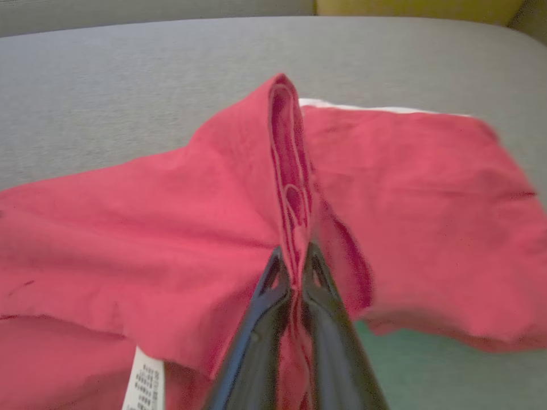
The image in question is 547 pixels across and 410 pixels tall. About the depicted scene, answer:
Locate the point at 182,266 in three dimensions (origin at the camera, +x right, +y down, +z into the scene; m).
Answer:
(-0.048, 0.033, 0.151)

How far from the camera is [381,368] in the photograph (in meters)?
0.150

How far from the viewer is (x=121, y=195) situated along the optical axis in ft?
0.621

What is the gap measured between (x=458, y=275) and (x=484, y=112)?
15.5 cm

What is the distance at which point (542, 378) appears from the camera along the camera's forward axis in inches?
5.44

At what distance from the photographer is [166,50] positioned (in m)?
0.309

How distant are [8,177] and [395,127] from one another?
310 mm

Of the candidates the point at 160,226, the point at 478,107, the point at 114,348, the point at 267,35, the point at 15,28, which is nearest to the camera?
the point at 114,348

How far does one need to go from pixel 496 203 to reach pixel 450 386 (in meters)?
0.116

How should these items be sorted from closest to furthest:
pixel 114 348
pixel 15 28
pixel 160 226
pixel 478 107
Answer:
1. pixel 114 348
2. pixel 160 226
3. pixel 478 107
4. pixel 15 28

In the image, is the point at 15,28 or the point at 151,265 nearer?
the point at 151,265

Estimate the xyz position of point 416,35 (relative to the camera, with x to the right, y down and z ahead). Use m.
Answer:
(0.147, -0.174, 0.290)

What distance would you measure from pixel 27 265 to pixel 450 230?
256 mm

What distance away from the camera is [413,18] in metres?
0.310

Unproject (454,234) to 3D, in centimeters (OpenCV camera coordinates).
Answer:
(10.9, 1.8, 16.1)

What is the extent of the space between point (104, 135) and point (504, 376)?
1.093 ft

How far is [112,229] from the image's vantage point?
0.180 metres

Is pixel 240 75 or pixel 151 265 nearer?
pixel 151 265

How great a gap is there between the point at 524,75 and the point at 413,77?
0.107 meters

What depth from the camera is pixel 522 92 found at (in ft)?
0.774

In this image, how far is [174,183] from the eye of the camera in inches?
7.43

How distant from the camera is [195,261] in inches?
5.95

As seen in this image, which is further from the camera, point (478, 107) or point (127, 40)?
point (127, 40)
